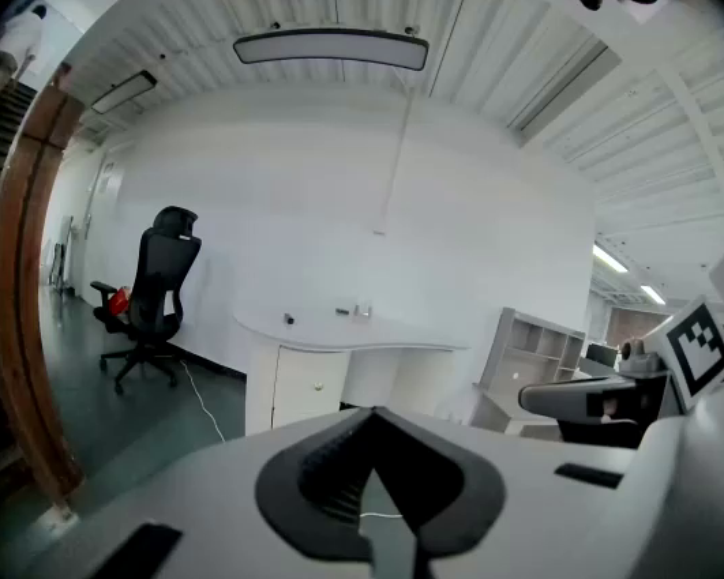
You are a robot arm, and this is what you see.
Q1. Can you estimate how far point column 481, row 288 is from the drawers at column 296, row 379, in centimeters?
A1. 127.8 centimeters.

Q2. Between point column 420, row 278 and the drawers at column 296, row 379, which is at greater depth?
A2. Point column 420, row 278.

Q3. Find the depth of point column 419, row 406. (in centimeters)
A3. 98.3 centimeters.

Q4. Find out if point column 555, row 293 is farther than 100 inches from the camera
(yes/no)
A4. No.

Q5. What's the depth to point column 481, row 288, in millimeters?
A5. 1287 millimeters.

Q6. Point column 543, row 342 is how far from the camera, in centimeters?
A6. 121.6 centimeters.

